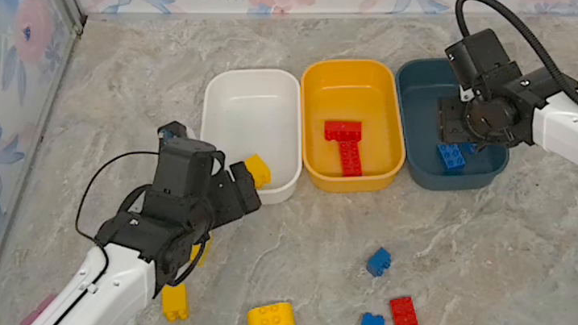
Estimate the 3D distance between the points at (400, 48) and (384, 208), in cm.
35.2
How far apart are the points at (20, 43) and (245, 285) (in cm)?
59.4
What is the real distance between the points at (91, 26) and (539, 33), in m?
0.914
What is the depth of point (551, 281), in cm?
89.4
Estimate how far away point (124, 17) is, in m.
1.252
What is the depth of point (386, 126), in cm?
105.4
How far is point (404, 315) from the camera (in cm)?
84.8
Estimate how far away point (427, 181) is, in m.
0.985
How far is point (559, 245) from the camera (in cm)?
92.9
